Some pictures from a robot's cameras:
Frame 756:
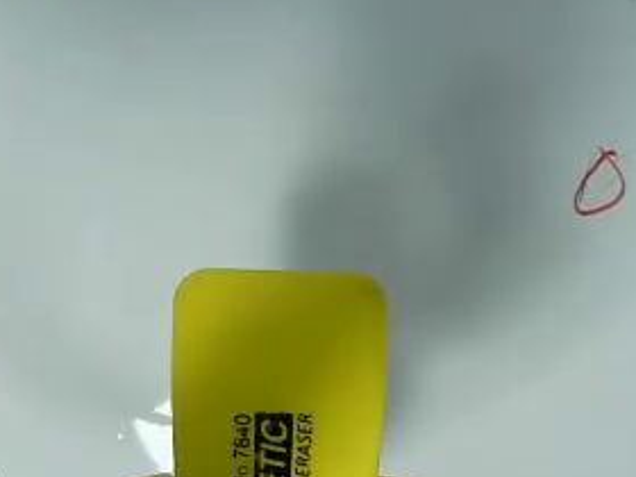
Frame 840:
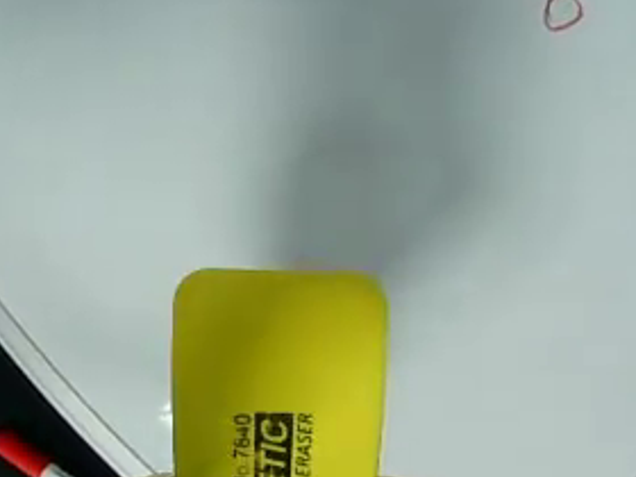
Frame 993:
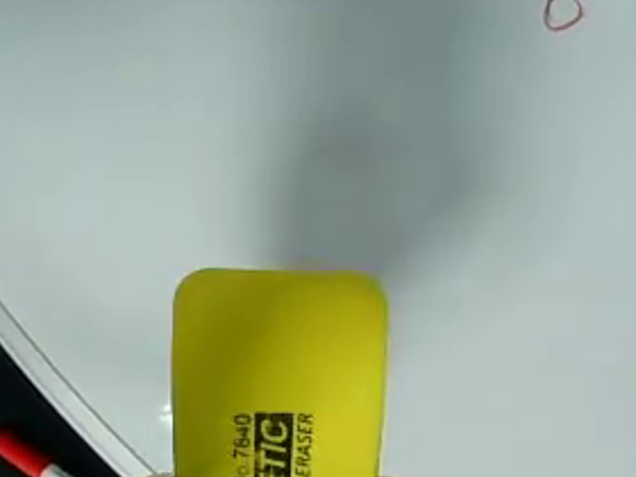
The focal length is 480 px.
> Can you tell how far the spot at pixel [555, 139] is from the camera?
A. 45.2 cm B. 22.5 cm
B
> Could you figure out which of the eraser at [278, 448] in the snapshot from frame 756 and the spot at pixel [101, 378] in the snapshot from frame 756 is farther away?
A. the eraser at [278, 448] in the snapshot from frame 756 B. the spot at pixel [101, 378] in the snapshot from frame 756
B
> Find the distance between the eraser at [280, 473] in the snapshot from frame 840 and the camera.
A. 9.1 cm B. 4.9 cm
A
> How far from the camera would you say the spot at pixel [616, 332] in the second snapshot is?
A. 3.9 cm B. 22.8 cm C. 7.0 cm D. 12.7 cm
B
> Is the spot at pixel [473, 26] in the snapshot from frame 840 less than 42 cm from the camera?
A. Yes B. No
A
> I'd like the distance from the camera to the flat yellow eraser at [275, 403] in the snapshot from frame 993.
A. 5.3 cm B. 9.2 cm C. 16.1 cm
B
